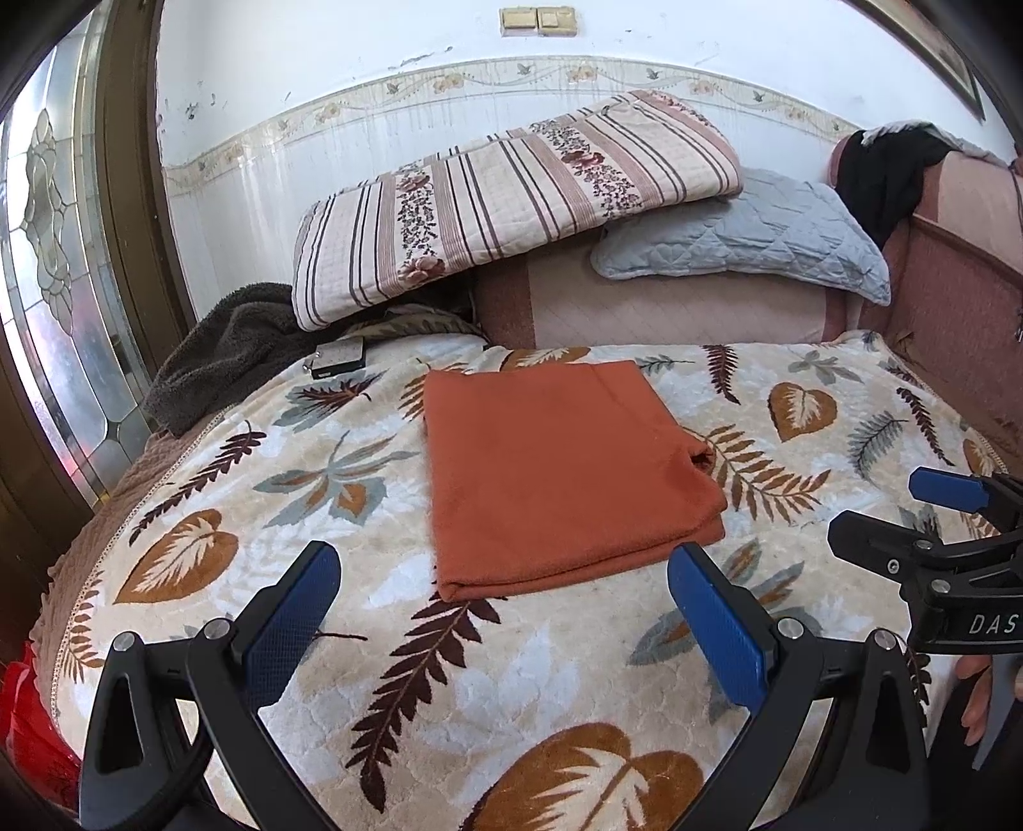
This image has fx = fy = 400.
### Is the breadth of the garment located at (x=562, y=472) smaller than 9 cm?
No

### What's the depth to the leaf-print blanket located at (x=577, y=705)? Use centimeters.
Roughly 19.1 cm.

### Compare the striped pillow located at (x=516, y=192) with the garment located at (x=562, y=472): which one is closer to the camera?
It looks like the garment is nearer.

